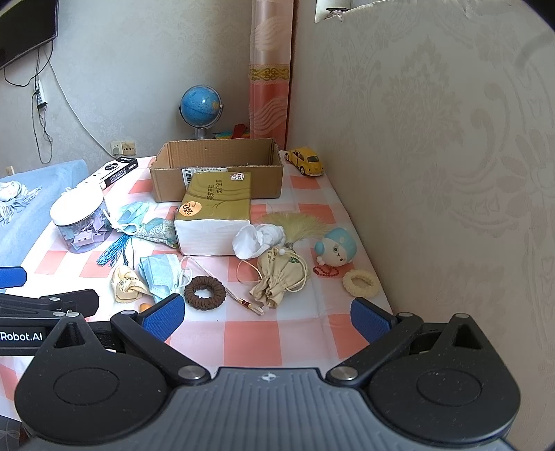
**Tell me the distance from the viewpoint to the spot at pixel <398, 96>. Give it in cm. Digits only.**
26

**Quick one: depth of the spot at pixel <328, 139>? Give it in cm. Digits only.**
52

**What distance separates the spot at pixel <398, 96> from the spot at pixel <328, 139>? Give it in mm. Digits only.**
273

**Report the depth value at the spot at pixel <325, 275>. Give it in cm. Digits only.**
32

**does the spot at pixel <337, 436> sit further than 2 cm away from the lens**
yes

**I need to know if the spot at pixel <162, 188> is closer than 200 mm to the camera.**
no

